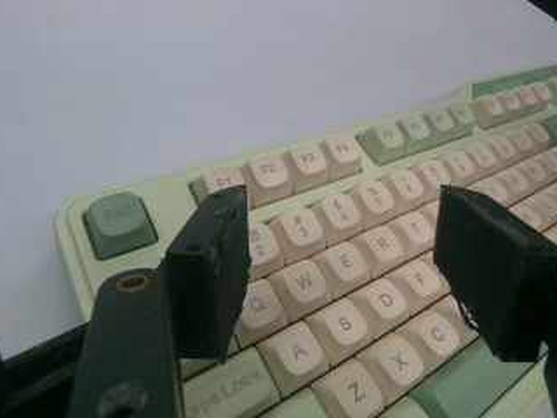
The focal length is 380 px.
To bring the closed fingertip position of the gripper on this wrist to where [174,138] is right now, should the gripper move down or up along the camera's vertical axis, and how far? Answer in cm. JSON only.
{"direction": "up", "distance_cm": 3.9}

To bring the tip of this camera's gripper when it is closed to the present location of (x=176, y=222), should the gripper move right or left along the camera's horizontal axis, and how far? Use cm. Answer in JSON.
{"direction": "left", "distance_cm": 5.4}

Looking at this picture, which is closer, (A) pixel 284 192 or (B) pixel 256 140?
(A) pixel 284 192

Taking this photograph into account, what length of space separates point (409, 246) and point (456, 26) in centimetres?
32.1

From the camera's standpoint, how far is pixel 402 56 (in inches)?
12.15

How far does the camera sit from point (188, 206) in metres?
0.144

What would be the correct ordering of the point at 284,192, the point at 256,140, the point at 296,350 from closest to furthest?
the point at 296,350
the point at 284,192
the point at 256,140

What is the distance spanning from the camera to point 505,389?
12.4 cm

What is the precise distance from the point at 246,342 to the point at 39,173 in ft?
0.419

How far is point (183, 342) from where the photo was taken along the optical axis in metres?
0.076

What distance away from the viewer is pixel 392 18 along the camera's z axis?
34.8cm

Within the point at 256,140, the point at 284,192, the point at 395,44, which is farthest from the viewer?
the point at 395,44

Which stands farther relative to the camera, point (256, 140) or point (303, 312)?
point (256, 140)

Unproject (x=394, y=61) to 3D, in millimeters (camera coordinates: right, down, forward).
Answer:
(94, -119, 300)

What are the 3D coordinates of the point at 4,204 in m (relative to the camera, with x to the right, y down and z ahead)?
(-0.114, -0.002, 0.165)

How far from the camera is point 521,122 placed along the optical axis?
8.72 inches

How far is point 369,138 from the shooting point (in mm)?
178

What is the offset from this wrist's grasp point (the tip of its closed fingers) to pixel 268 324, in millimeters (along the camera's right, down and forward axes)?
(-21, 35, 10)

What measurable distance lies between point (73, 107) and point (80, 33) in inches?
2.76

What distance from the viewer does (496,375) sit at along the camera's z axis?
0.411 feet

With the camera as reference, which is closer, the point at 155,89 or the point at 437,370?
the point at 437,370

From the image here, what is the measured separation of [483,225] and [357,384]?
0.063m

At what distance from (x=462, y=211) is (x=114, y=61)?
0.223 m

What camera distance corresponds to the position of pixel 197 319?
74 millimetres

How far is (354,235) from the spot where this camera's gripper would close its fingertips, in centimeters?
4.3

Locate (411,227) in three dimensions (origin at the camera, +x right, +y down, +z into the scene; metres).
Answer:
(0.055, 0.008, 0.154)

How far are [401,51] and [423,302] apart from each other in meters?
0.249
